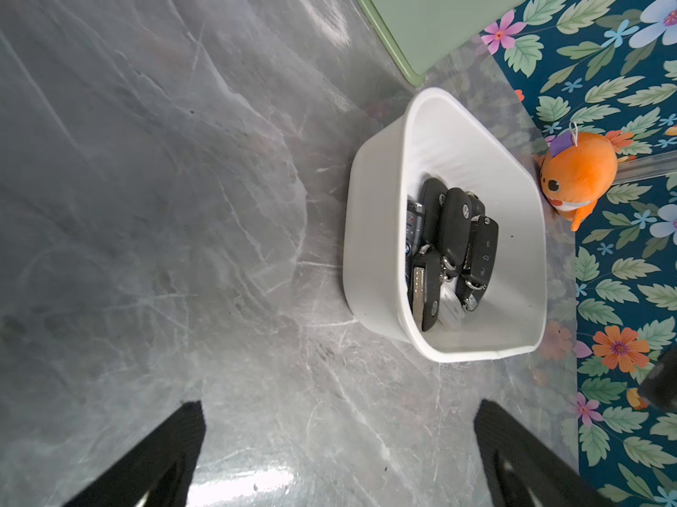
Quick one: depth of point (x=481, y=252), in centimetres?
Roughly 27.7 centimetres.
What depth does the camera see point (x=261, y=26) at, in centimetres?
Roughly 18.0 centimetres.
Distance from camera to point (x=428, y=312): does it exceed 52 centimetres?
No.
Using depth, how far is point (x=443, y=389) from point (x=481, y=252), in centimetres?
Roughly 13.3 centimetres.
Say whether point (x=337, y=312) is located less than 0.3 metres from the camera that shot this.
Yes.
